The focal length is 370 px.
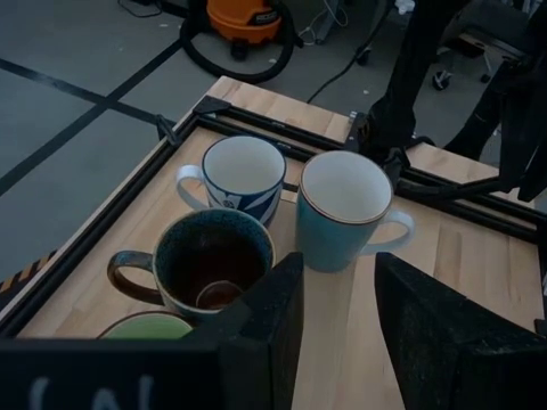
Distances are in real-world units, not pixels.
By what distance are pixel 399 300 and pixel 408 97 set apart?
0.548 meters

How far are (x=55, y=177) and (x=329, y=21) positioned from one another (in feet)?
7.293

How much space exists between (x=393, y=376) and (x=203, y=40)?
252.4 centimetres

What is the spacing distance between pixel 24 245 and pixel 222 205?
1412mm

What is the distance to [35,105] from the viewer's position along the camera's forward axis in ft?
6.502

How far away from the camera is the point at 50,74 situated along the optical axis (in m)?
2.162

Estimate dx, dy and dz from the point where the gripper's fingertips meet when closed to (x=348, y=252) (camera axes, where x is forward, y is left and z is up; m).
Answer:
(0.278, -0.058, -0.030)

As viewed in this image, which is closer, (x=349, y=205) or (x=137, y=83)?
(x=349, y=205)

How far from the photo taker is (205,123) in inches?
31.20

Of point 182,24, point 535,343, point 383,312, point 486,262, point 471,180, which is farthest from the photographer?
point 182,24

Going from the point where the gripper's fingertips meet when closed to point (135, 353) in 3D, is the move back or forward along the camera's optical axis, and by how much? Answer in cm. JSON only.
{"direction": "back", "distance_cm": 7.1}

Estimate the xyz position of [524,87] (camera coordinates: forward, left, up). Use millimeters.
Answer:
(219, -161, 76)

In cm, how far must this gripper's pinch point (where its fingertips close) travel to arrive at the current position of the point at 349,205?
24.8

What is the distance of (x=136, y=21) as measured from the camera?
2622mm

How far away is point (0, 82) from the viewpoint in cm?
207.8

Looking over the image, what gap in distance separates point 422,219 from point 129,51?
2.283m

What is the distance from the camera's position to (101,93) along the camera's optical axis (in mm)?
2091

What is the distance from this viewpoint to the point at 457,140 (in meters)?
1.827

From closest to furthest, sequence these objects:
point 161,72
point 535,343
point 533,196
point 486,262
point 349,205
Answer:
1. point 535,343
2. point 533,196
3. point 349,205
4. point 486,262
5. point 161,72

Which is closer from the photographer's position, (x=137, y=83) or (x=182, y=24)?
(x=137, y=83)

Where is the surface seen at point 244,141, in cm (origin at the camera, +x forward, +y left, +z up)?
(40.7, 3.0, 6.9)

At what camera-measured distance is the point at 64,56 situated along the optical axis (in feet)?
7.507

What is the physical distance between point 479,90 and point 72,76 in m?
2.565

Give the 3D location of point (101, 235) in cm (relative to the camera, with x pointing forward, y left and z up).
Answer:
(61.1, 26.8, -4.8)

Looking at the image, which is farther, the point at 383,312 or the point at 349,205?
the point at 349,205

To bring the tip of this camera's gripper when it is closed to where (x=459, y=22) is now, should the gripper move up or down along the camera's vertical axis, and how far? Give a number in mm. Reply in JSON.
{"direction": "up", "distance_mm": 134}

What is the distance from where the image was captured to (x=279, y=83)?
2.322 metres
